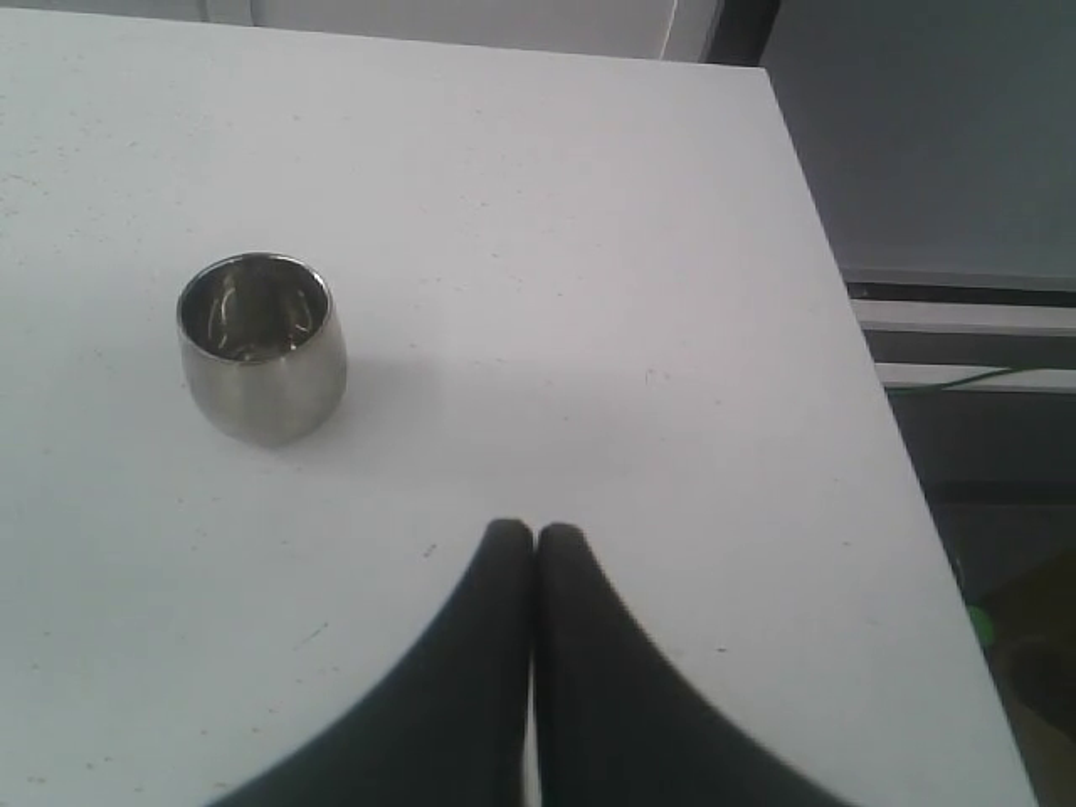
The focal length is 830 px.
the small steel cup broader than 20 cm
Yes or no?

no

